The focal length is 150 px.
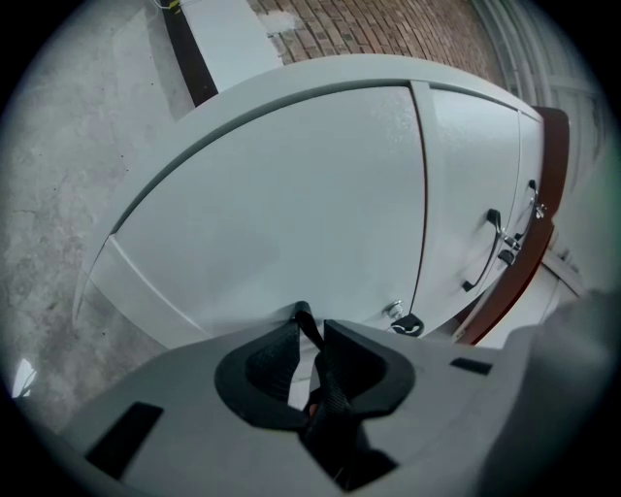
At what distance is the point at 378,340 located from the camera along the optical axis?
2.46 inches

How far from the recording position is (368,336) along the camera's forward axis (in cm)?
6.9

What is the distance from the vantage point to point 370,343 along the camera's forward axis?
62 mm
